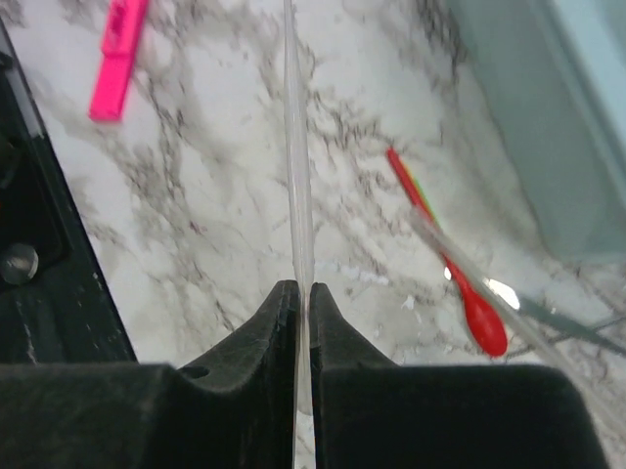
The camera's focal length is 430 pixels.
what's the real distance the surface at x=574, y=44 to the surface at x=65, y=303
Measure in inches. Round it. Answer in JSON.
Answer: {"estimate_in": 13}
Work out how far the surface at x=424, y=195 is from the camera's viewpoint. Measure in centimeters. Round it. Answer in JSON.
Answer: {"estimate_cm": 28}
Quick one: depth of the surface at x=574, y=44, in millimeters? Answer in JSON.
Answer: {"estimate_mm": 132}
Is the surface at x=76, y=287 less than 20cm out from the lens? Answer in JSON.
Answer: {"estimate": false}
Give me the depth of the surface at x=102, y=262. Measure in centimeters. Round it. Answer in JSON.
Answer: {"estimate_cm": 31}
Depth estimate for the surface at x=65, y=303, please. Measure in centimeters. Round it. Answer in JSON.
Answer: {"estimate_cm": 30}
